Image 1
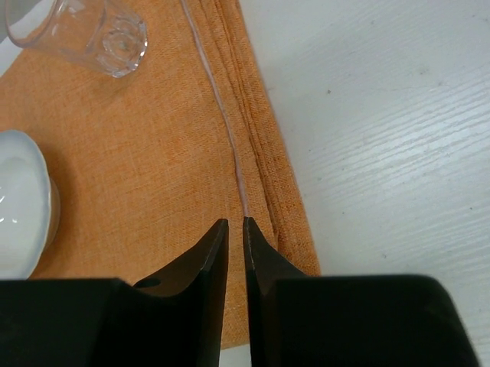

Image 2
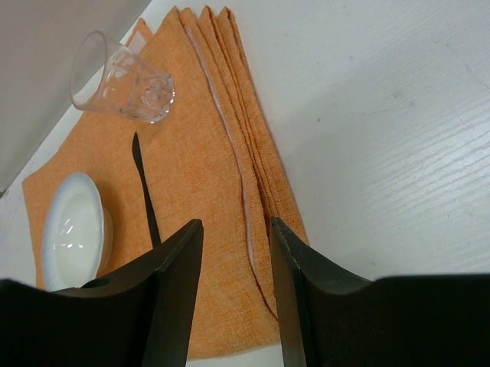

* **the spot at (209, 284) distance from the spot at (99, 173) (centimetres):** 27.4
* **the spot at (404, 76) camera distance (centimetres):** 21.4
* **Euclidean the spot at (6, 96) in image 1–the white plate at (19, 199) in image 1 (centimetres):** 15.0
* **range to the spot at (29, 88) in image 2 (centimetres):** 53.9
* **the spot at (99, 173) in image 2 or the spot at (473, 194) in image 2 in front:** spot at (473, 194) in image 2
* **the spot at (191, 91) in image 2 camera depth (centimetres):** 33.6
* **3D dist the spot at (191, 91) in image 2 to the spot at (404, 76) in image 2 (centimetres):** 21.4
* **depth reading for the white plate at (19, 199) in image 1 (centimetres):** 34.7
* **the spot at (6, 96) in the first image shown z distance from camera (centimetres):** 39.3
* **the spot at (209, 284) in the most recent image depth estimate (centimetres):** 26.2
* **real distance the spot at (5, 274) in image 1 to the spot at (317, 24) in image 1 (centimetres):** 38.7
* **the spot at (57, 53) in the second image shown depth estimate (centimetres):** 49.5
